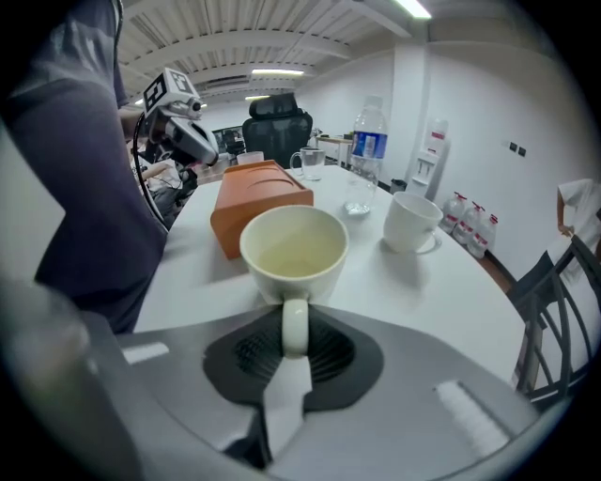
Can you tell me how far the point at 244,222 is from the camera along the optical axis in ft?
0.576

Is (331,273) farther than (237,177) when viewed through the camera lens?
No

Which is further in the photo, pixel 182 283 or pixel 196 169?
pixel 196 169

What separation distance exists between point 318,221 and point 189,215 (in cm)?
35.0

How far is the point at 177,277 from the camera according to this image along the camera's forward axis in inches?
6.80

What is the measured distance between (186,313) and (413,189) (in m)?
2.495

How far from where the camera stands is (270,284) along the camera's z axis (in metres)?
0.098

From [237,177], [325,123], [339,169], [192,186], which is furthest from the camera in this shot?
[325,123]

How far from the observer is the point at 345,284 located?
16.8cm

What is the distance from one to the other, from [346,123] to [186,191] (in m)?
3.535

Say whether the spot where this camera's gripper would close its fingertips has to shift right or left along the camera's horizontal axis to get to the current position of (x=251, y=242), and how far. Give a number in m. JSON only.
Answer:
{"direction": "left", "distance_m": 0.035}

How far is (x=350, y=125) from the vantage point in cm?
266.7

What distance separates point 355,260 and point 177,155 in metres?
0.360

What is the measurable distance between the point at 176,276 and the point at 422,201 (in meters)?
0.408

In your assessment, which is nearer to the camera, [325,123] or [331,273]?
[331,273]

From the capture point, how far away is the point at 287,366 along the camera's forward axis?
10.2 cm

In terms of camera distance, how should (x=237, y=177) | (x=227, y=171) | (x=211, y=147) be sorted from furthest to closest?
(x=227, y=171), (x=237, y=177), (x=211, y=147)

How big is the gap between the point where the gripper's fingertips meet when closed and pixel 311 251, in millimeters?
58

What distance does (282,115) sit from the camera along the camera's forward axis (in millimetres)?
759

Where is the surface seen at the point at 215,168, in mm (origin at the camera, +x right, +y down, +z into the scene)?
(-2564, -2082, 3830)

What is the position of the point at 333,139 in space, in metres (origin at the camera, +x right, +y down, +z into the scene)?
(0.654, -1.732, 2.237)

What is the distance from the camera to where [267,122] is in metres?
0.793

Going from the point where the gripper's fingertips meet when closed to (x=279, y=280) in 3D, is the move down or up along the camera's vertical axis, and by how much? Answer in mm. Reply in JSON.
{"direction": "up", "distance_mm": 22}

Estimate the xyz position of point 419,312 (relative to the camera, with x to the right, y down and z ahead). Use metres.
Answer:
(0.149, 0.095, 0.129)

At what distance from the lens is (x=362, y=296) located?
0.506 feet

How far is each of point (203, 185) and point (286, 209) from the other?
0.517m

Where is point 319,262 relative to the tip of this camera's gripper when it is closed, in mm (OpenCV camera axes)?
(30, -25, 38)
